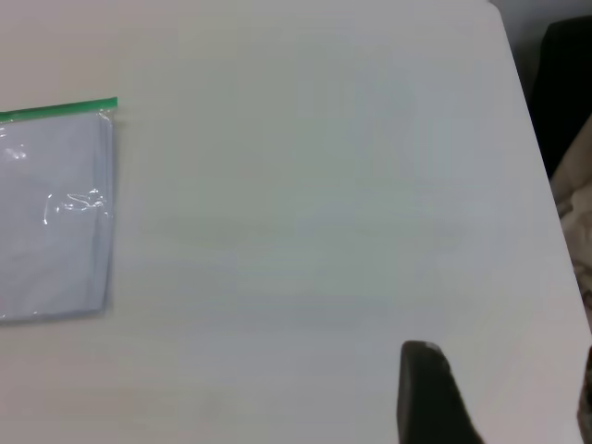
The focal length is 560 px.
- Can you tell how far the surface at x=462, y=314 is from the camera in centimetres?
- 50.6 cm.
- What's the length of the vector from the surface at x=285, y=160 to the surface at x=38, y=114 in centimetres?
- I'd say 26.8 cm.
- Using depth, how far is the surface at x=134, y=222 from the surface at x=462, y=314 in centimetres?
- That's roughly 31.7 cm.
